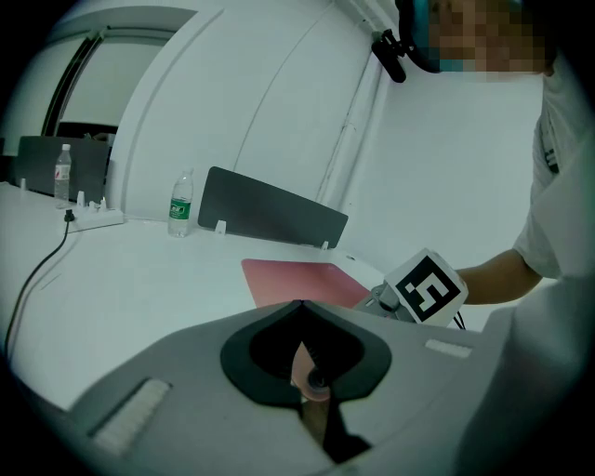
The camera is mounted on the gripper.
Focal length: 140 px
Judging from the image, how far is the dark divider panel at <271, 220> from pixel <410, 279>? No need to be exact. Reply in plain English. Answer: That's roughly 0.58 m.
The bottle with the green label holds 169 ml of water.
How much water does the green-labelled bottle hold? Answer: 169 ml
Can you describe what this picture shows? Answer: A fisheye view from a gripper over a white desk with plastic bottles, dark divider panels and a flat pink-red item, while a person with a blurred face reaches in from the right beside a cube with a black-and-white marker.
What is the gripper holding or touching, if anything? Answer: Nothing that can be clearly seen.
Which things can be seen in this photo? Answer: Two plastic bottles, dark divider panels, a power strip with a black cable, a flat pink-red item, a cube with a black-and-white marker, a white desk and a person.
Which object, pixel <311, 293> or the dark divider panel at <271, 220>, has more distance to the camera? Reply in plain English. Answer: The dark divider panel at <271, 220> is the farther one.
